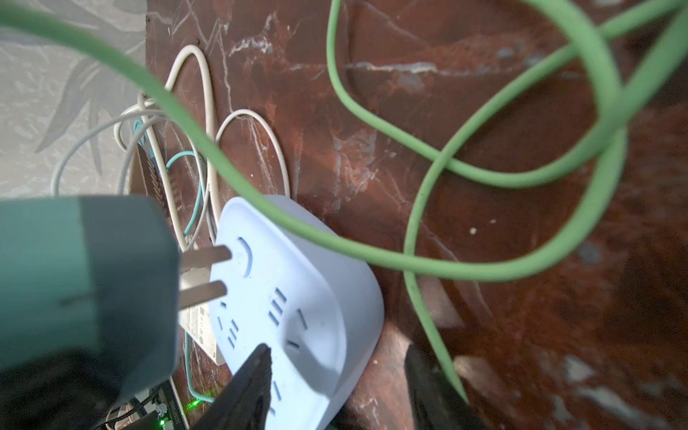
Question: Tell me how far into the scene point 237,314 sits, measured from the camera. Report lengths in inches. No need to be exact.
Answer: 5 in.

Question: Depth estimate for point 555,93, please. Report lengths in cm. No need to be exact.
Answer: 6 cm.

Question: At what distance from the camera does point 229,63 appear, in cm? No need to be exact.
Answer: 18 cm.

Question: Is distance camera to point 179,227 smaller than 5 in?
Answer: No.

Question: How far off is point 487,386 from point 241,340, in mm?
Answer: 109 mm.

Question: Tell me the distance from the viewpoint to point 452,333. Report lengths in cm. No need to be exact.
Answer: 9 cm.

